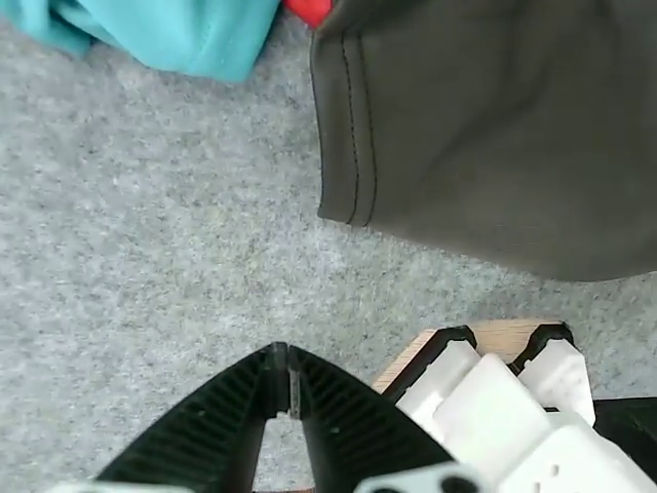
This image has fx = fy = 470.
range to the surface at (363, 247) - 226mm
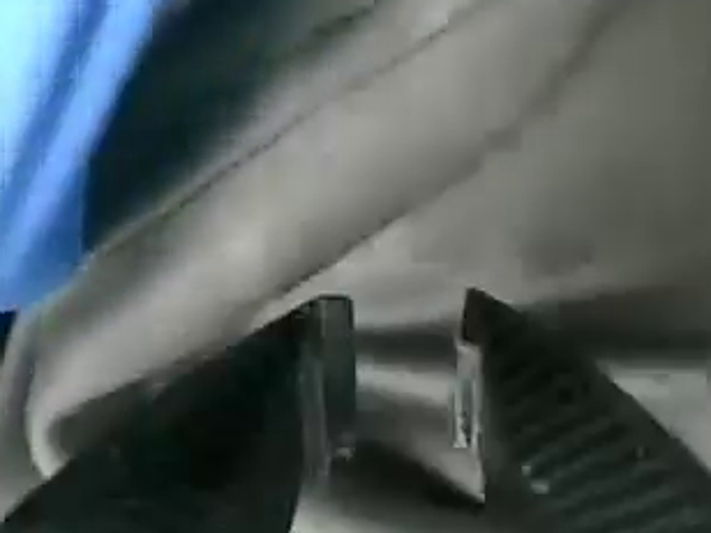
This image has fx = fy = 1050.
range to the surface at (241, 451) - 105mm
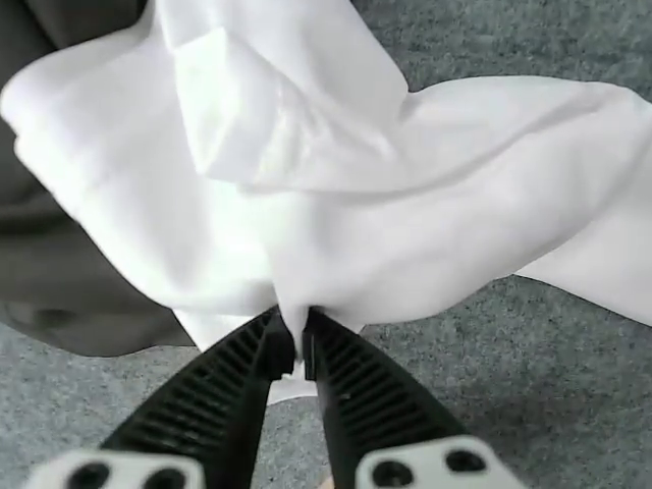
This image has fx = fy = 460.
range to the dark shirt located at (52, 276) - 181mm
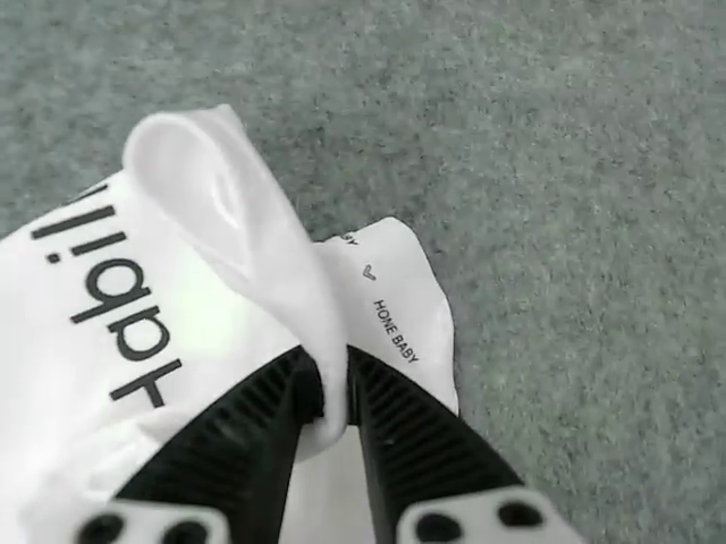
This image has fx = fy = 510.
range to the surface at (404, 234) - 200mm
